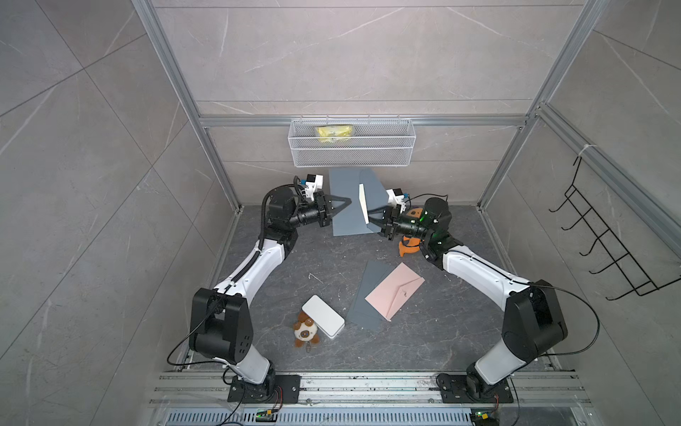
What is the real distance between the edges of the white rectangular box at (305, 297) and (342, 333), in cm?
16.9
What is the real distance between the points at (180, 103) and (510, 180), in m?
1.289
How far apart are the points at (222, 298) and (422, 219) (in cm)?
48.1
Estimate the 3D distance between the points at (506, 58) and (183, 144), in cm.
108.4
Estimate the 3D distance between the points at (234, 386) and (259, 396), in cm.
12.0
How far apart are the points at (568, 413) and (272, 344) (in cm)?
88.2
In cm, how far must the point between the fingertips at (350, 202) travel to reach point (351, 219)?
5.7
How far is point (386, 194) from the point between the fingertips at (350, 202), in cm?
10.6
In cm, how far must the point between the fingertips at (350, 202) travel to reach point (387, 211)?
10.9
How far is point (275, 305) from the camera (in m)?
0.924
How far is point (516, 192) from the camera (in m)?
1.045
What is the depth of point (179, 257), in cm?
86.5
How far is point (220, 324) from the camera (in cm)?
48.2
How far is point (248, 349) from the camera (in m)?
0.497
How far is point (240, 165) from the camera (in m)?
1.101
